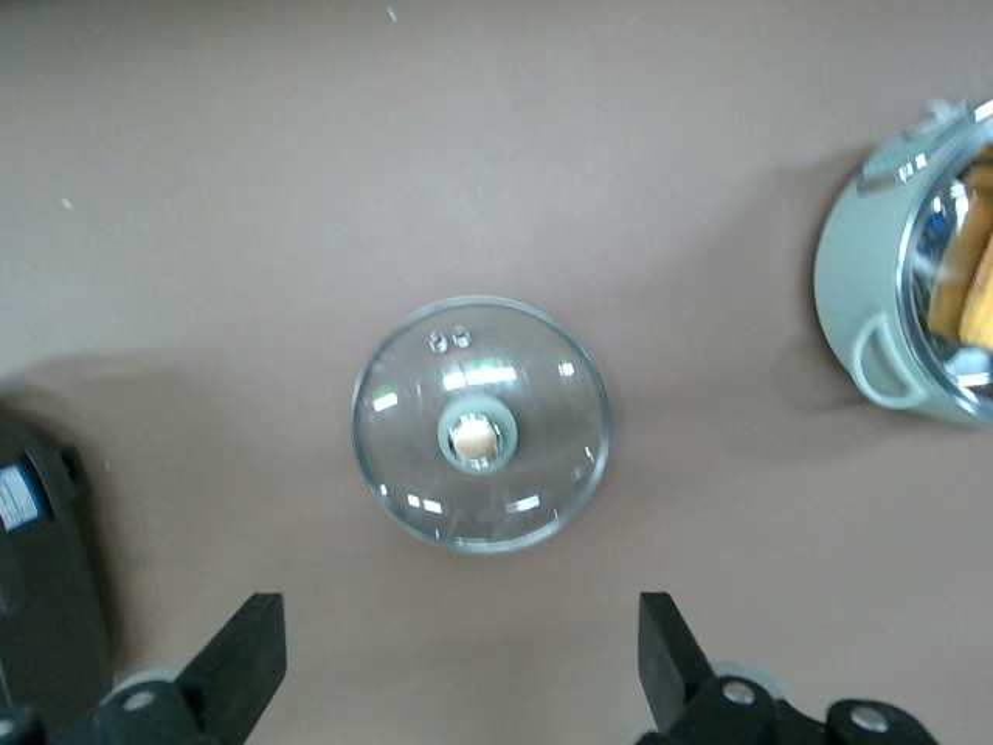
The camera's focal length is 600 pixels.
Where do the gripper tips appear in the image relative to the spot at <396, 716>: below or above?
The gripper tips appear above the spot at <396, 716> in the image.
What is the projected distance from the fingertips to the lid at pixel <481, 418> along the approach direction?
Something like 0.346 meters.
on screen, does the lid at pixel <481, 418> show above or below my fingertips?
In the 2D image, the lid at pixel <481, 418> is above the fingertips.
